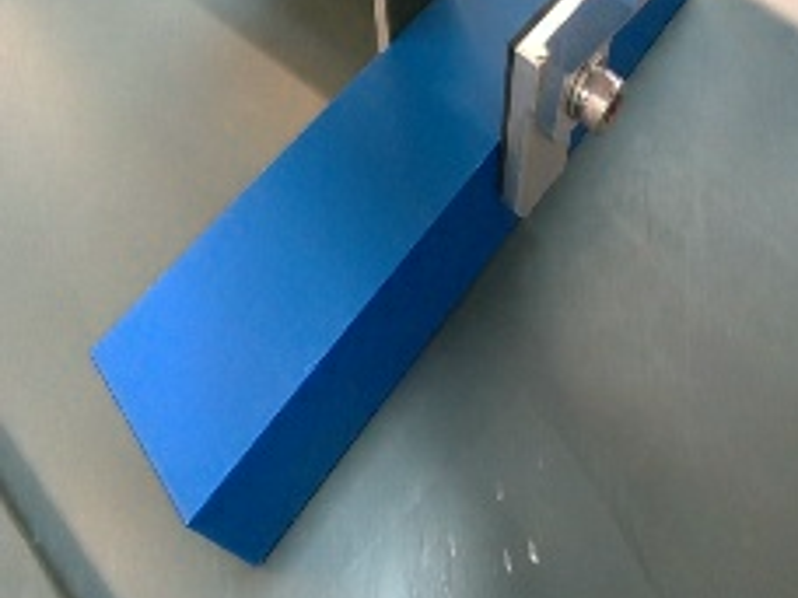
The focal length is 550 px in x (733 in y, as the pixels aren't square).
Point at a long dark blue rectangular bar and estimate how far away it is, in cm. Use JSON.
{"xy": [250, 368], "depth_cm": 10.4}
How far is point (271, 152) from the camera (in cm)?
17.8
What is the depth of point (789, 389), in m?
0.136
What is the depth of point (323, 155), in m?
0.124
